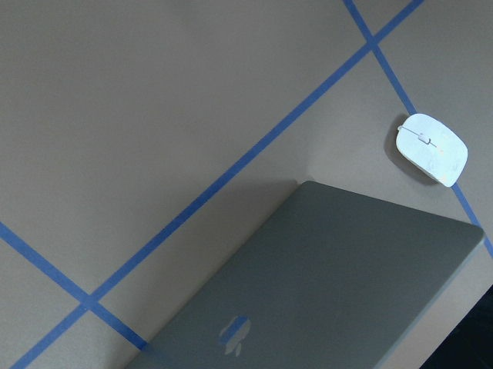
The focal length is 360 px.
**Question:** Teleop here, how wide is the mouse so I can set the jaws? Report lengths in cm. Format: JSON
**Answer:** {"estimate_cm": 6.0}

